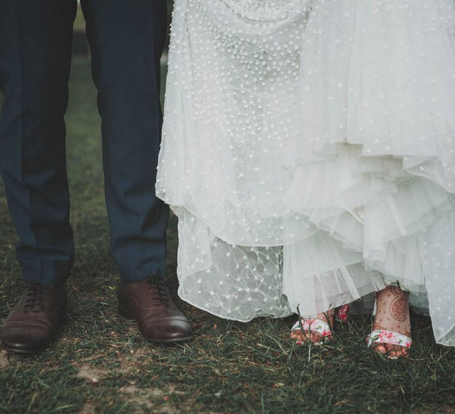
1. i need the depth for the shoe sole @ column 151, row 340
[m] Answer in JSON.
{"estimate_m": 1.6}
2. open gripper how much for the brown leather oxford shoe @ column 153, row 311, in m? Answer in JSON.
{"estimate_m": 0.1}
3. Whats the length of the brogue toe cap @ column 168, row 330
[m] Answer in JSON.
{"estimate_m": 0.1}
4. how far the brogue toe cap @ column 168, row 330 from the sandal toe strap @ column 389, row 338
[m] Answer in JSON.
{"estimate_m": 0.4}
